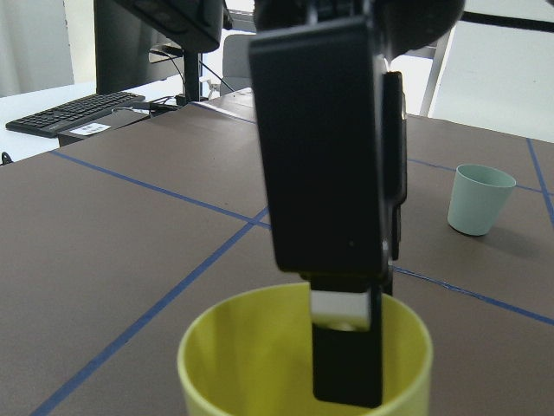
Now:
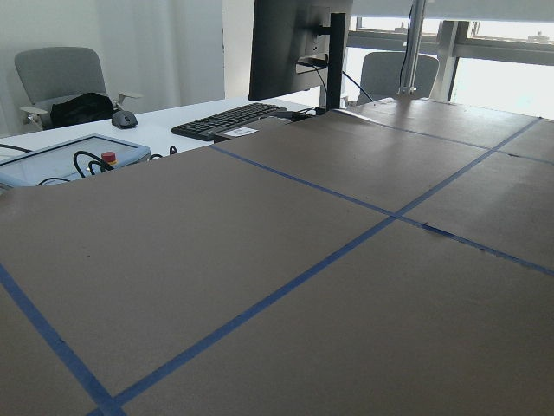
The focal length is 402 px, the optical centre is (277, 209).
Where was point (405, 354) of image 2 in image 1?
hidden
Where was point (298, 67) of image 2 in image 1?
[151, 56]
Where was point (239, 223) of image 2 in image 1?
[88, 247]
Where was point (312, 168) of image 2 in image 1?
[171, 173]
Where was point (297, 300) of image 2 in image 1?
[155, 331]
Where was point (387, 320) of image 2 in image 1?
hidden
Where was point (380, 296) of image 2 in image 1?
hidden
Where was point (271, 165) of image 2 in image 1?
[125, 173]
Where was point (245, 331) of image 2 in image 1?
[98, 379]
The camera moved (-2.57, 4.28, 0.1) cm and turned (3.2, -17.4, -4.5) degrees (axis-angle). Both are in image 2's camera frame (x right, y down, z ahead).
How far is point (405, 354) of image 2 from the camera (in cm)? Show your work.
Match in image 1: hidden, so can't triangulate
Estimated depth ~ 32.0 cm
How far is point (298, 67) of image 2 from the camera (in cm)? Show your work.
Match in image 1: (151, 56)
Lens distortion: small
With the camera's turn undone = (151, 56) rotated by (-3.2, 17.4, 4.5) degrees = (289, 83)
Disparity in y = 83 - 67 = 16 px
Pixels from centre = 83 - 209 = -126 px
Depth = (focal length * move down - pixels from centre * move ahead) / disparity = (402 * 4.28 - (-126) * 0.1) / 16 = (1720.56 - (-12.6)) / 16 = 1733.16 / 16 = 108.3 cm
